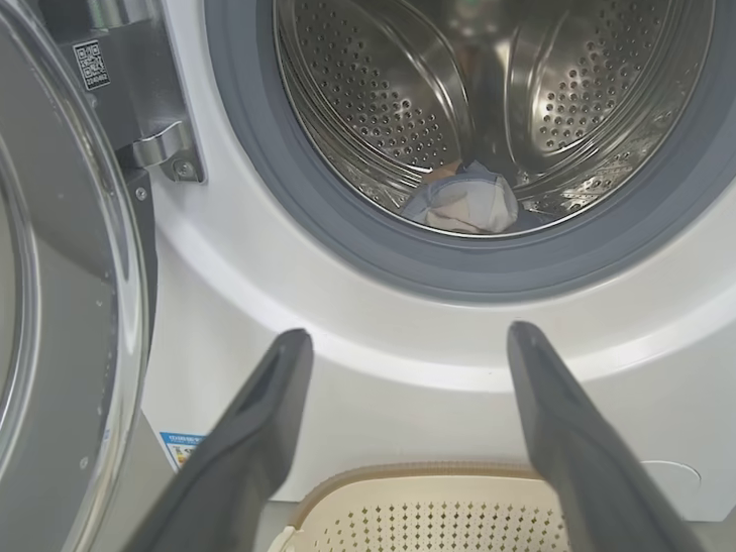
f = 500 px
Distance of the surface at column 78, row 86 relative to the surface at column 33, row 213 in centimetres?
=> It comes to 8.2 centimetres.
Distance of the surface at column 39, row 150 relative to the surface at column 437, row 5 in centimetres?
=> It comes to 46.9 centimetres.
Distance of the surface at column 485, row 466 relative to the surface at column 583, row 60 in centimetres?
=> It comes to 46.5 centimetres.
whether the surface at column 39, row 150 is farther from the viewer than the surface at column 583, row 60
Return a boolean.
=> false
